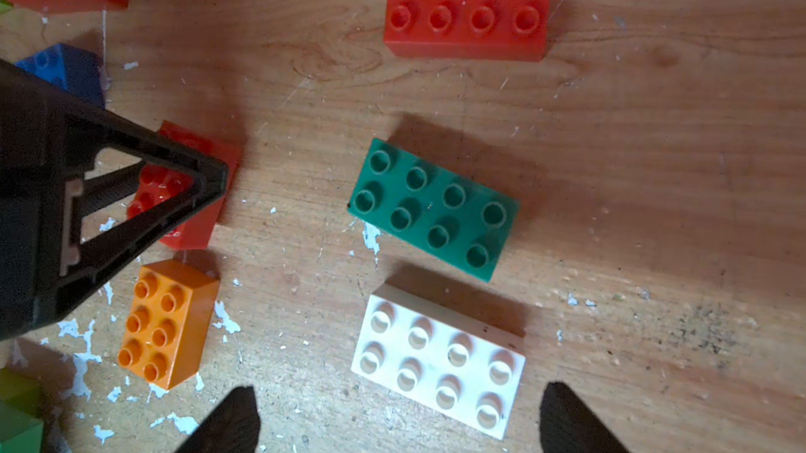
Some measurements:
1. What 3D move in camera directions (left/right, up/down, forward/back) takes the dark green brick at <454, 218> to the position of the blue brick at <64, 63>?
20.0 cm to the left, 7.1 cm up, 5.6 cm forward
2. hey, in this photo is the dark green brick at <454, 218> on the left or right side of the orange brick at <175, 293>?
right
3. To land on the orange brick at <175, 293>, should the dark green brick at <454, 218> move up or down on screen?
down
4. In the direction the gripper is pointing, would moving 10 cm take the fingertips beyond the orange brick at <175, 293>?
yes
